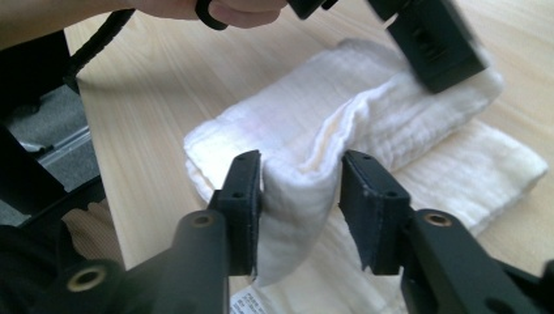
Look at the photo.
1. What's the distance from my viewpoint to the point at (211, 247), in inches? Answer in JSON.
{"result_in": 2.3}
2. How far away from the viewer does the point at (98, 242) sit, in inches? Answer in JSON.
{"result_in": 10.2}
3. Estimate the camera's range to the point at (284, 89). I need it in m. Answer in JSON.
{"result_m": 0.202}
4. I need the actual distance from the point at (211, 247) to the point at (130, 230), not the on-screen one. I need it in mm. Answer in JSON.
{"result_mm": 137}
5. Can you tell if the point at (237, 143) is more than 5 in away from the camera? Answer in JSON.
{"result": true}
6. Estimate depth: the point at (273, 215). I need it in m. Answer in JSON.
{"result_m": 0.098}
